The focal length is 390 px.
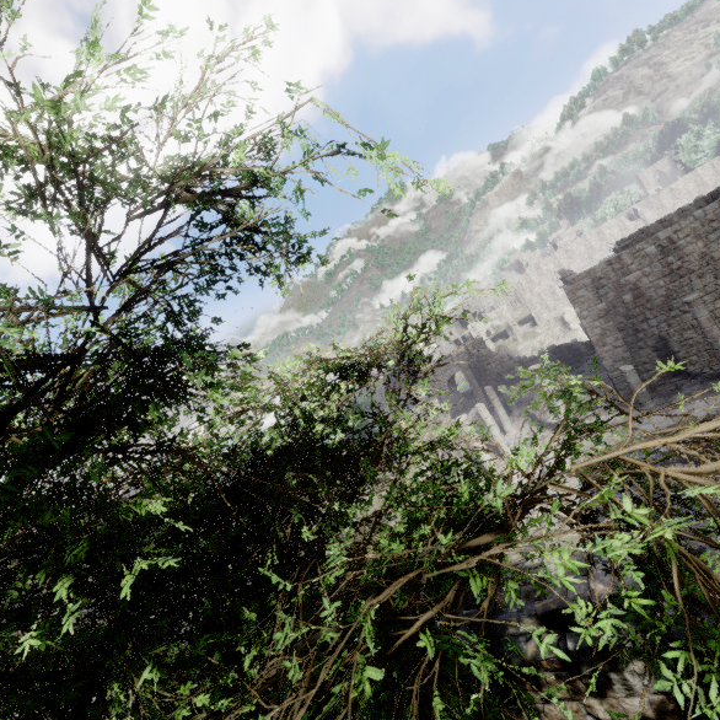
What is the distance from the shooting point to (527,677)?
4.61 metres

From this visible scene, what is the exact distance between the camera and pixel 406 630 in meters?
1.55

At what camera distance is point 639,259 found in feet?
63.1

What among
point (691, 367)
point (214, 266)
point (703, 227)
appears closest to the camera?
point (214, 266)

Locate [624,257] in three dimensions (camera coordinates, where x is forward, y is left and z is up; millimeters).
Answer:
(19420, -13360, 5178)

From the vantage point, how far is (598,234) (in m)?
60.0

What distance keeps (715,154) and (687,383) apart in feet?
235

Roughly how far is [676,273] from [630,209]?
58.6 metres

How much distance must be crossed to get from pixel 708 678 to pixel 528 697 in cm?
90

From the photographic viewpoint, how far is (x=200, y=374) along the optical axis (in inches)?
80.3

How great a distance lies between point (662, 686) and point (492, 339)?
82.1m

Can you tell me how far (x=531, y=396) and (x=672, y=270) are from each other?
497 inches

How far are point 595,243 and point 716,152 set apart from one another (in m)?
27.3

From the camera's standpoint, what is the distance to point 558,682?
14.7ft

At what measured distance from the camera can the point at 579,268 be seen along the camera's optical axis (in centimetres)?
6254

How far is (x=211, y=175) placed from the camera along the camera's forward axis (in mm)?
2043

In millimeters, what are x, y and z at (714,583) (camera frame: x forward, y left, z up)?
(1098, -1009, -634)

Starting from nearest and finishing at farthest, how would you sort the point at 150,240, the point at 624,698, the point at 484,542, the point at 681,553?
the point at 681,553
the point at 484,542
the point at 150,240
the point at 624,698

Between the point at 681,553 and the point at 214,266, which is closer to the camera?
the point at 681,553

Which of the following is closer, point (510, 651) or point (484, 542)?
point (484, 542)

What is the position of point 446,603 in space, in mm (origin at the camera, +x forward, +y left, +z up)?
(1718, -380, -1064)

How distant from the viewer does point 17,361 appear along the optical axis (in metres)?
1.82

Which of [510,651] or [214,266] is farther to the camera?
[510,651]
